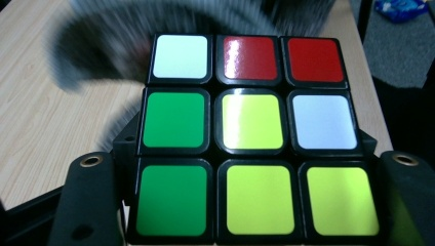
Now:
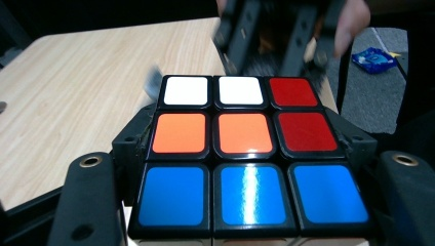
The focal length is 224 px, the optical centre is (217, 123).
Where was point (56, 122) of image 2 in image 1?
[44, 85]
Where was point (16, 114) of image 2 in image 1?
[2, 78]
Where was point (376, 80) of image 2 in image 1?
[400, 30]
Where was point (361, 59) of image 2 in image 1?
[386, 7]
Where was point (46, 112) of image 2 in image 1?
[33, 74]
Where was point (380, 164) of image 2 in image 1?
on the gripper
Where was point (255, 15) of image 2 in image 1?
out of view
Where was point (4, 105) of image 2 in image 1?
out of view
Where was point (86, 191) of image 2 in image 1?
on the gripper
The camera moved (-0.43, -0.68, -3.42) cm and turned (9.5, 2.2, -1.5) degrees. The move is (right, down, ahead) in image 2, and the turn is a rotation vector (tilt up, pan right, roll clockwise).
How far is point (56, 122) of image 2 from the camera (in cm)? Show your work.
Same point in image 1: (44, 85)
Lens distortion: small
With the camera's turn undone = (44, 85) rotated by (-9.5, -2.2, 1.5) degrees = (33, 117)
Parallax in x = 33 - 56 = -23 px
Pixels from centre = 33 - 217 = -184 px
Depth = (focal length * move right - pixels from centre * move ahead) / parallax = (224 * (-0.43) - (-184) * (-3.42)) / (-23) = (-96.32 - 629.28) / (-23) = -725.6 / (-23) = 31.5 cm
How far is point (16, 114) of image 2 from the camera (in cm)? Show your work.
Same point in image 1: (2, 78)
Lens distortion: small
With the camera's turn undone = (2, 78) rotated by (-9.5, -2.2, 1.5) degrees = (-9, 109)
Parallax in x = -9 - 16 = -25 px
Pixels from centre = -9 - 217 = -226 px
Depth = (focal length * move right - pixels from centre * move ahead) / parallax = (224 * (-0.43) - (-226) * (-3.42)) / (-25) = (-96.32 - 772.92) / (-25) = -869.24 / (-25) = 34.8 cm
